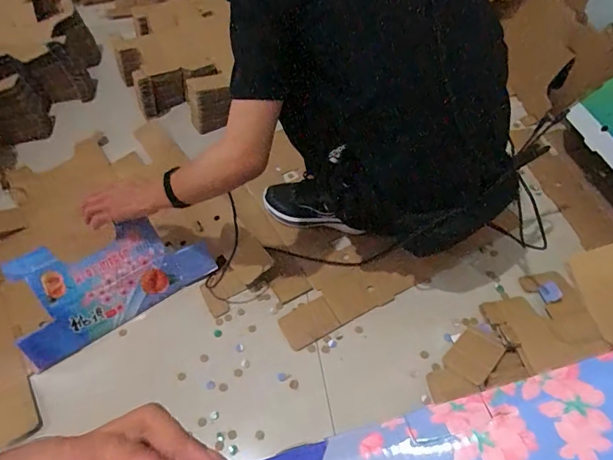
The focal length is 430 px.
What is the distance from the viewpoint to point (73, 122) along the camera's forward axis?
1.41 m

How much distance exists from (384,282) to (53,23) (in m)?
1.23

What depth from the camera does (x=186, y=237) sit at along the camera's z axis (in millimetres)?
1030

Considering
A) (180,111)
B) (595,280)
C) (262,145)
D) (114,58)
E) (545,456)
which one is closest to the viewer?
(545,456)

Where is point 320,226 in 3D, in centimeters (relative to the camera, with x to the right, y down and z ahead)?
(3.3, -0.8, 101.3)

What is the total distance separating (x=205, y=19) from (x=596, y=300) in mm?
1437

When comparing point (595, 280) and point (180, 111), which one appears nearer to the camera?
point (595, 280)

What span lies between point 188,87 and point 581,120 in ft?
3.26

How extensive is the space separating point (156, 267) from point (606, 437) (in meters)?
0.84

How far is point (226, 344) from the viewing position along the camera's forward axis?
0.86m

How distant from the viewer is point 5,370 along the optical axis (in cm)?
86.0

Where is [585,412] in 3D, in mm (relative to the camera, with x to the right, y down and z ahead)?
(123, 81, 188)

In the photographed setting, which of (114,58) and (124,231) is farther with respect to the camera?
(114,58)

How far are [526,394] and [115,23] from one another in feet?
6.15

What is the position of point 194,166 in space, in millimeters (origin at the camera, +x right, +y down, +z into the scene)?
(-194, -110, 743)

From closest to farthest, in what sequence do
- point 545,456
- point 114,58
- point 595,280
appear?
point 545,456 → point 595,280 → point 114,58

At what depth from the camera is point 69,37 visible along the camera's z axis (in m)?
1.31

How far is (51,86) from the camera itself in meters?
1.36

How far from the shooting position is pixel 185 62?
1506 millimetres

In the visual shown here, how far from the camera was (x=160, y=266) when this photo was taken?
895 millimetres

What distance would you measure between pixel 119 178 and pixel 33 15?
698 millimetres

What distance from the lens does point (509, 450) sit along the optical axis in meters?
0.19

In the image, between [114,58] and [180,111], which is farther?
[114,58]
